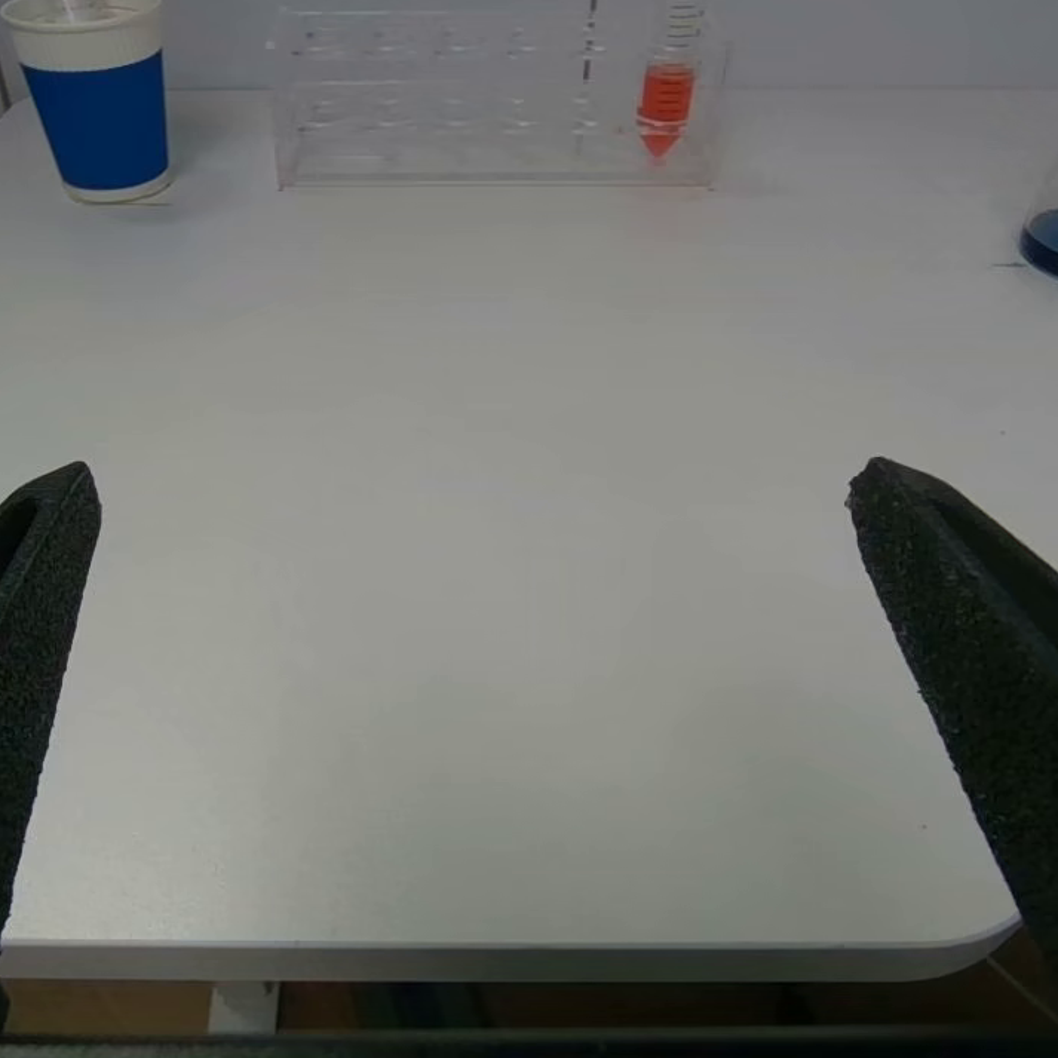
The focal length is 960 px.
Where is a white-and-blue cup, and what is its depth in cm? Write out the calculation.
Location: (91, 58)
Endpoints: (35, 100), (164, 93)
Span in pixels = sqrt((164 - 35)^2 + (100 - 93)^2) = 129 px
Real span: about 6.4 cm
Depth = focal length * real span / span in pixels = 960 * 6.4 / 129 = 47.6 cm
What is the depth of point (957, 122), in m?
0.60
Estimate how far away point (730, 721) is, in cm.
25.2
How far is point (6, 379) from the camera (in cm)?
38.2
